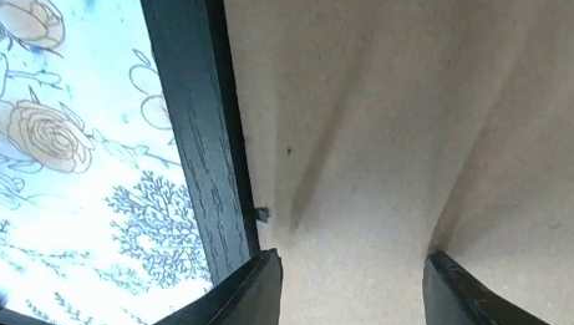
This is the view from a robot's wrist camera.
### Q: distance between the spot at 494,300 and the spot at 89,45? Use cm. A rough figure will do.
approx. 12 cm

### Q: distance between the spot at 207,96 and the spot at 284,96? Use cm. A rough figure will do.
approx. 2 cm

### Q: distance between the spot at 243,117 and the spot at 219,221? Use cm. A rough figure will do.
approx. 4 cm

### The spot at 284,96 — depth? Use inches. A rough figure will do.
approx. 5 in

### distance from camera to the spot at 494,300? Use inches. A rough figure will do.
approx. 4 in

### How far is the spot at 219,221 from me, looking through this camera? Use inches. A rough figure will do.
approx. 6 in

